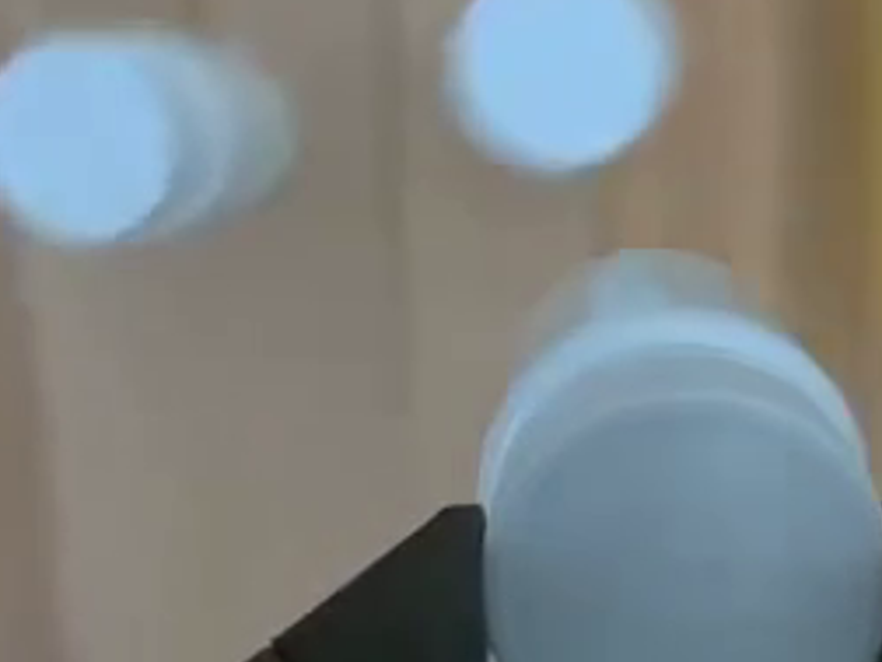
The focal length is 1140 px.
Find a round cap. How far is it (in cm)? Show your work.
Location: (568, 43)
Opposite edges: (449, 63), (677, 63)
Span in the image = 677 - 449 = 228 px
Actual span ≈ 3.9 cm
Depth = focal length · actual span / span in the image = 1140 · 3.9 / 228 = 19.5 cm
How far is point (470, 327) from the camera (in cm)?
27.4
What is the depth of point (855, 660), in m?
0.095
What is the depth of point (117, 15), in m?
0.262
